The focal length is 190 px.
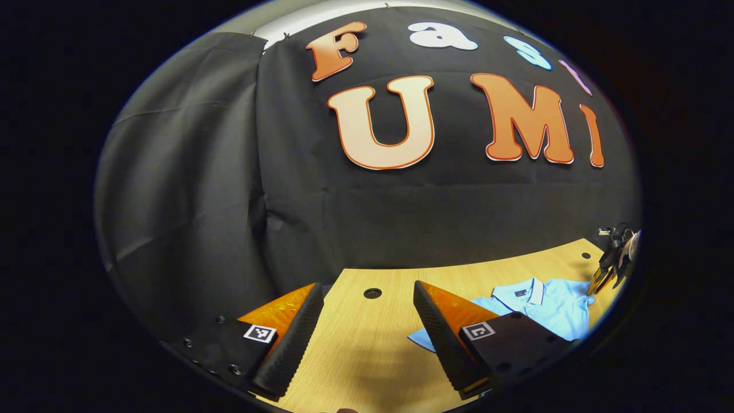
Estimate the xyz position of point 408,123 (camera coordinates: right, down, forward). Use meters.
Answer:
(0.116, -0.283, 0.463)

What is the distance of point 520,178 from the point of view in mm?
380

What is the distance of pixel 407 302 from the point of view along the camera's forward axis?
1.374 feet

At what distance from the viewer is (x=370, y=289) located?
507 mm

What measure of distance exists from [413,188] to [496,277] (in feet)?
1.290

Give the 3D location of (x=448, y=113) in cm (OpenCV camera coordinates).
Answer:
(22.3, -30.6, 40.7)

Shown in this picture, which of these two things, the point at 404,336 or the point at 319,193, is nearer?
the point at 404,336

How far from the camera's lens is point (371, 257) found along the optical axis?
63.5cm

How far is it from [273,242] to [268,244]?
23mm

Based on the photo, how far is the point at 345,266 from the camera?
2.165ft

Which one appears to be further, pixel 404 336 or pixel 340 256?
pixel 340 256

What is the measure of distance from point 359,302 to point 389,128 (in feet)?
1.871

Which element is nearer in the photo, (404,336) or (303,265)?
(404,336)

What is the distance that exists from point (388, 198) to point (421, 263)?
282mm

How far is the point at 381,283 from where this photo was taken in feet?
1.760

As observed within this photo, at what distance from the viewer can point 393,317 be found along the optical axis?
374 millimetres

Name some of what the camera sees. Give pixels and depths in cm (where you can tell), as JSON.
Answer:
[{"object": "shirt", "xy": [545, 306]}, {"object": "tabletop", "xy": [371, 292], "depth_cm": 49.3}]

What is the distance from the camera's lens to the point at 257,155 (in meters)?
0.542
